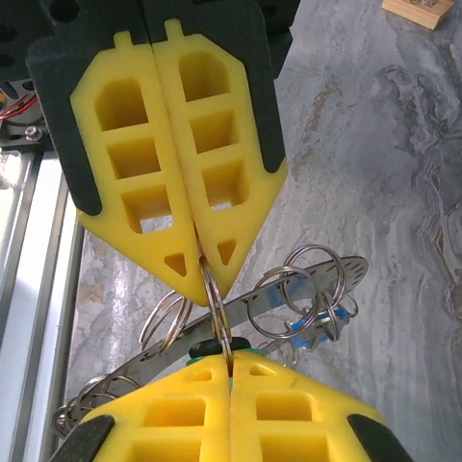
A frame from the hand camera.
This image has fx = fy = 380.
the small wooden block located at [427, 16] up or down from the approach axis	up
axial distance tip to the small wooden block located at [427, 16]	0.35 metres
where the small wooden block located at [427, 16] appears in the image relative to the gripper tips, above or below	above
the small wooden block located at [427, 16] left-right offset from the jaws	0.20 metres to the right
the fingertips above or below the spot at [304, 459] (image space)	above
